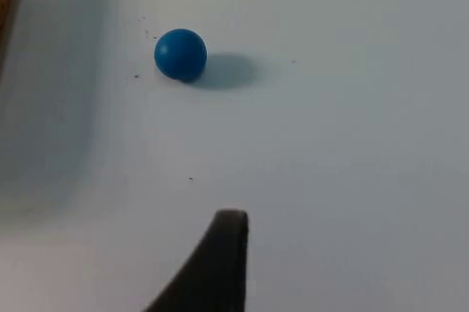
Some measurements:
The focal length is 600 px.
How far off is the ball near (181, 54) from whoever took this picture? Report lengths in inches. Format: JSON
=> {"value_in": 18.0}
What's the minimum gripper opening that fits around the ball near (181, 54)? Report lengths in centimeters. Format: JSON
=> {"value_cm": 4.2}
